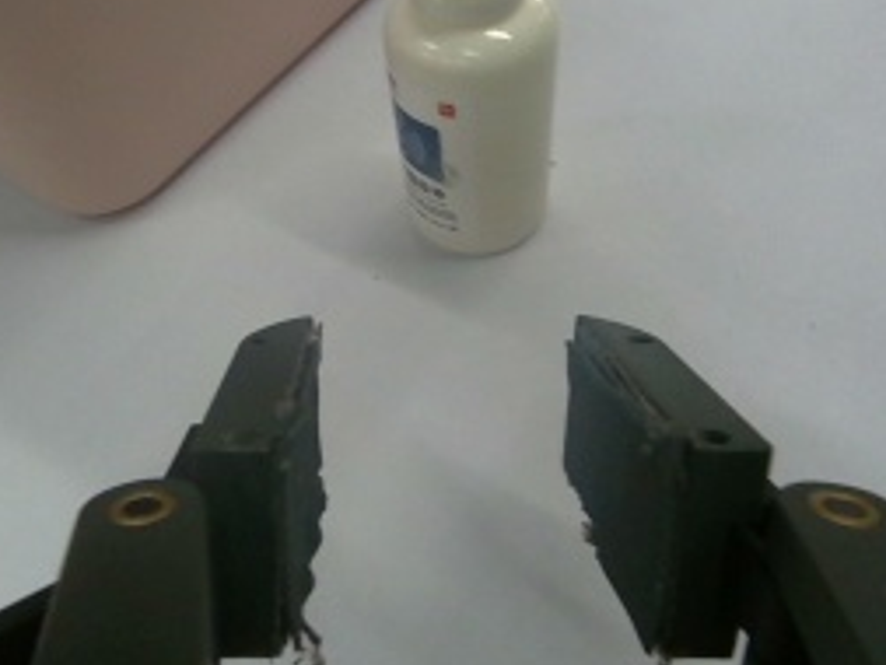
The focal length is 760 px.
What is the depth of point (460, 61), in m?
0.125
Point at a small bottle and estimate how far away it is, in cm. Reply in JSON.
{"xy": [471, 110], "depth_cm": 13.1}
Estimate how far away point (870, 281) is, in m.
0.151
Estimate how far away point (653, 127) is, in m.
0.180
